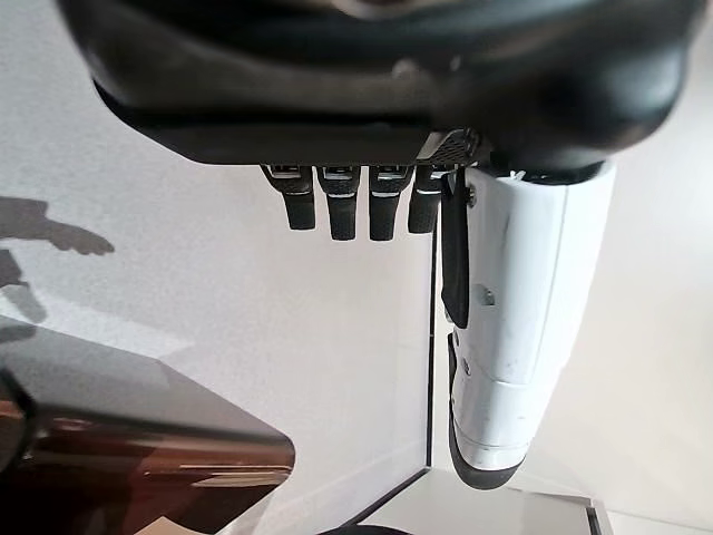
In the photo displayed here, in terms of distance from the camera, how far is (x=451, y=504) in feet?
3.785

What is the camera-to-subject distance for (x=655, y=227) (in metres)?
1.139

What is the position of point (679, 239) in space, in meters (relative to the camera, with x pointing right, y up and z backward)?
(0.978, 0.076, -1.122)

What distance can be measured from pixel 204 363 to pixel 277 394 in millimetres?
218

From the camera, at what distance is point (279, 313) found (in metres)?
0.877

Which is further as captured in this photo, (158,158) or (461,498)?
(461,498)

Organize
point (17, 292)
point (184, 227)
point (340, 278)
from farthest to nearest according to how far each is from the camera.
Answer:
point (340, 278), point (184, 227), point (17, 292)

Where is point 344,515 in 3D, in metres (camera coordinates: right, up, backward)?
(-0.062, -0.716, -1.023)

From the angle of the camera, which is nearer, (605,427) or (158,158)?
(158,158)

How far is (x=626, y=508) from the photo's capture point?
3.897 feet

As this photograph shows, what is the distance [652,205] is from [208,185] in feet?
4.239

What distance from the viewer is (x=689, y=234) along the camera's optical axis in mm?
1114

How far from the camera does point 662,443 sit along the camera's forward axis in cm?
115.8

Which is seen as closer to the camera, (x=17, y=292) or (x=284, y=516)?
(x=17, y=292)

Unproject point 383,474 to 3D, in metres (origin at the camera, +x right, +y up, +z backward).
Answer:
(0.058, -0.710, -1.215)

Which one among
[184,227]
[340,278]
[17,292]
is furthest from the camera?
[340,278]

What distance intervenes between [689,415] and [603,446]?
274mm

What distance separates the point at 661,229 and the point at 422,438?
113.7 centimetres

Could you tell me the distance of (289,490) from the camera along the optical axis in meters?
0.864

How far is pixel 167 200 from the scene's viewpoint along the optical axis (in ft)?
2.189

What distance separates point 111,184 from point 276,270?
37.6 cm

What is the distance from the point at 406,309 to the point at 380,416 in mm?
406

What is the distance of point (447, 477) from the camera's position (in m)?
1.361
